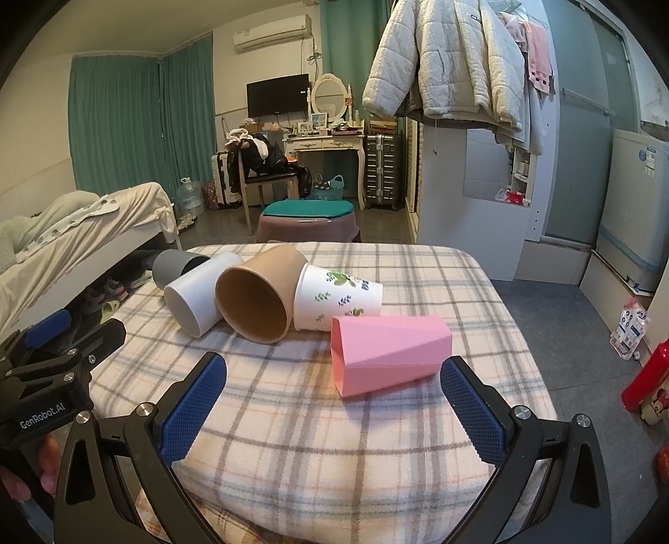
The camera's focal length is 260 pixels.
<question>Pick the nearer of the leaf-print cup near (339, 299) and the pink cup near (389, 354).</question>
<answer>The pink cup.</answer>
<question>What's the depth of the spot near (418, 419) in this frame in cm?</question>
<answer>17.9 cm.</answer>
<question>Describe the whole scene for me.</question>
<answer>This is a lived-in bedroom seen from behind a black gripper with blue pads. In front of it, a group of cups and similar containers lie on their sides on a surface covered with a checked cloth. Behind them are a bed, green curtains, a dressing table and some hanging clothes.</answer>
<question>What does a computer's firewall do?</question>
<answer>A firewall monitors network traffic and blocks connections that its rules don't allow.</answer>
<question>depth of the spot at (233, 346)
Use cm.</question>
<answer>26.1 cm.</answer>
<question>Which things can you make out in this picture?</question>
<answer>There are several cups or cup-like containers on a checked cloth, a bed, green curtains, a stool, a dressing table with a mirror, a dark screen, a suitcase, an air conditioner, hanging jackets and parts of a gripper.</answer>
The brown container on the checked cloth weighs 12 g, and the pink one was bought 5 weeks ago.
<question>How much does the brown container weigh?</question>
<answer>The brown container weighs 12 g.</answer>
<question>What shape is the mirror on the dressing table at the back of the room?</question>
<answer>Oval</answer>
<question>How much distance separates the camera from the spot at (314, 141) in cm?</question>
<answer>210.3 cm.</answer>
